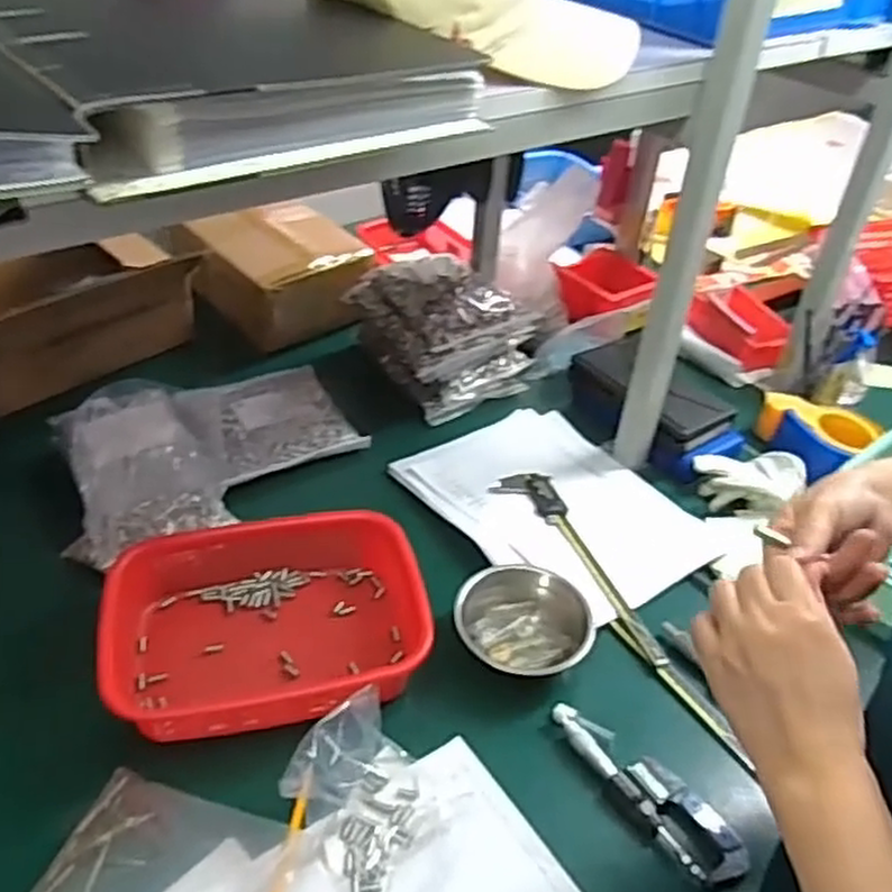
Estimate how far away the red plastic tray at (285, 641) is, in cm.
80.5
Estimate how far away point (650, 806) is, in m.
0.696
